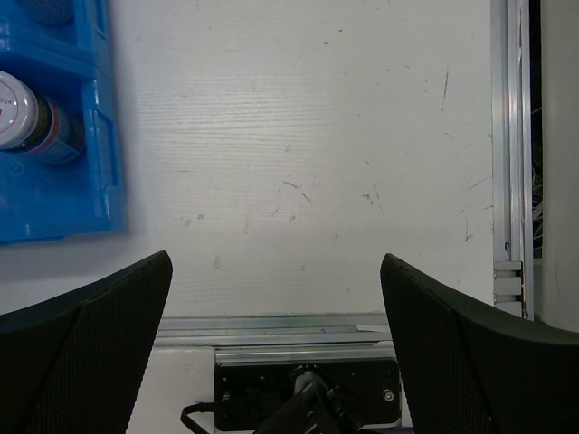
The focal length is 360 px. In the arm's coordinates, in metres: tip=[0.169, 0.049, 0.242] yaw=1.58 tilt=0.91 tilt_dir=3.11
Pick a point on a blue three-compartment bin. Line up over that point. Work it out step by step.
Blue three-compartment bin: pixel (49, 202)
Going straight down, the gripper lands at: (272, 241)
Error right in the picture ≈ -0.234 m
Error up in the picture ≈ 0.038 m
Picture right, in the arm's axes = (cos(yaw), sin(yaw)) = (cos(1.58), sin(1.58)) = (-0.009, 1.000)
Picture up, in the arm's axes = (-sin(yaw), cos(yaw)) = (-1.000, -0.009)
Move = error right × picture right + error up × picture up = -0.234 × (-0.009, 1.000) + 0.038 × (-1.000, -0.009) = (-0.036, -0.234) m
New position = tip + move = (0.169, 0.049) + (-0.036, -0.234) = (0.133, -0.185) m
Distance to move = √((-0.036)² + (-0.234)²) = 0.237 m
Lined up already (within 0.02 m)? 0.237 ≥ 0.02, so no
